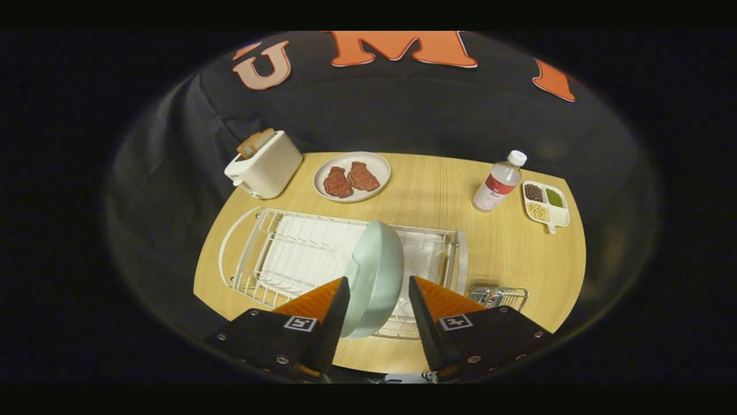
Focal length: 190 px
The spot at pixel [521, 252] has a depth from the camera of 0.313 meters.
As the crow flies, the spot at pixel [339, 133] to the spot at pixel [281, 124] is 0.206 meters.
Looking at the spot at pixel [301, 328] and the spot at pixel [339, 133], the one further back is the spot at pixel [339, 133].
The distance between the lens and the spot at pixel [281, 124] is 0.490 meters.
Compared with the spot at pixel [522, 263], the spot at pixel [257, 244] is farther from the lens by 0.097 meters.
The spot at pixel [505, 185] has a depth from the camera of 0.268 meters.
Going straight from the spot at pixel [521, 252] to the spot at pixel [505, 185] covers 0.186 meters.
